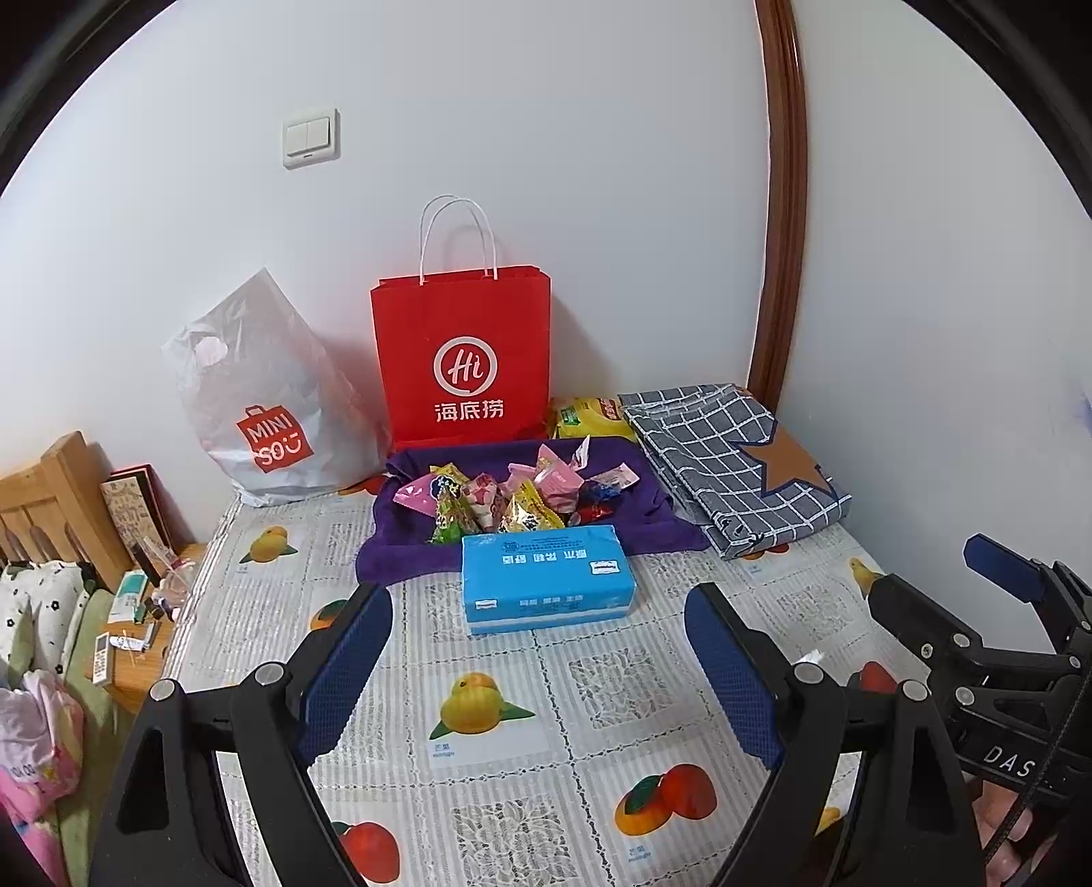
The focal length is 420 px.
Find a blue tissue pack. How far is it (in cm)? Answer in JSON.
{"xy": [544, 577], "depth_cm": 36.3}
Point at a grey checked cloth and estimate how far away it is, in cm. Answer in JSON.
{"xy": [691, 429], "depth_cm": 64.2}
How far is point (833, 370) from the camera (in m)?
0.590
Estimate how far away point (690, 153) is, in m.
0.517
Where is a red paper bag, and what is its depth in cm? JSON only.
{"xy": [461, 340], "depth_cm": 51.3}
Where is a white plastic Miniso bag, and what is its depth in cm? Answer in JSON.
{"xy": [271, 408], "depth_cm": 44.4}
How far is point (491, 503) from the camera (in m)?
0.469
